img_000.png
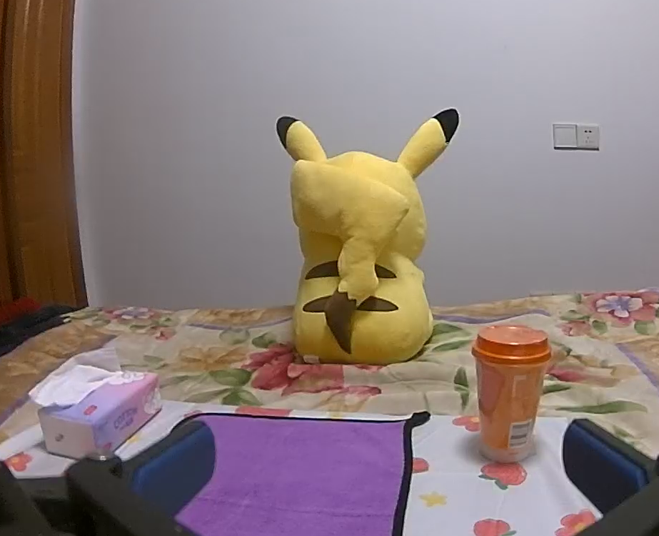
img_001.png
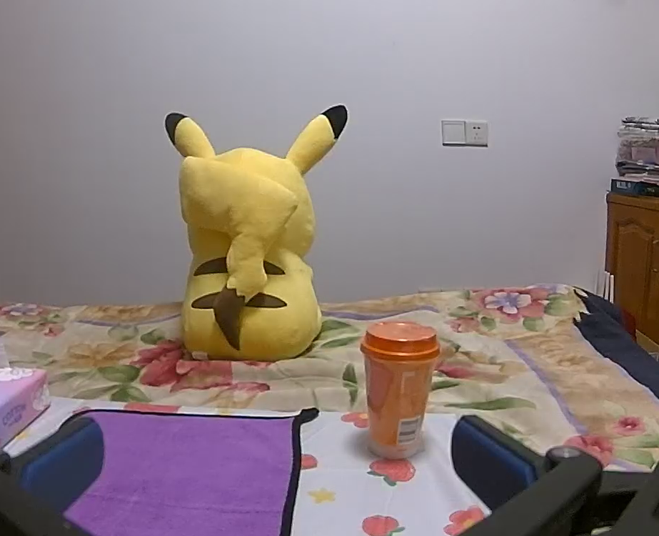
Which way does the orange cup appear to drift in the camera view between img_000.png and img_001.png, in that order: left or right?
Left
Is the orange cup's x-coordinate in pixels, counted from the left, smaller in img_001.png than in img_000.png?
Yes
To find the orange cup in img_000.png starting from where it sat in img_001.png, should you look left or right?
Right
